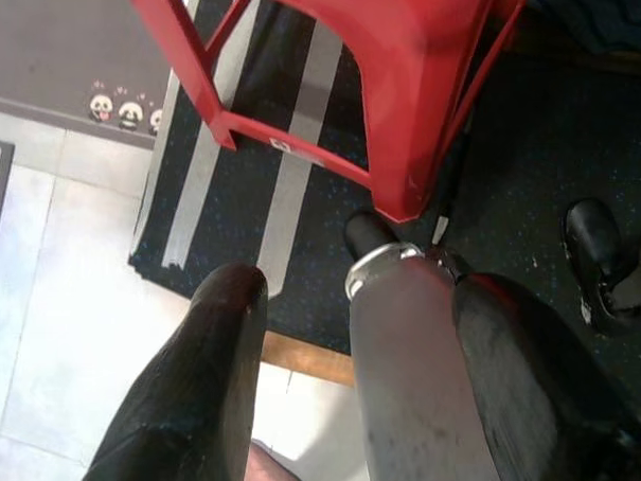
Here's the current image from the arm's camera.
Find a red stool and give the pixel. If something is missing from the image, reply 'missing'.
405,85

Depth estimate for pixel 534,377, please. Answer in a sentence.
The depth of pixel 534,377 is 0.064 metres.

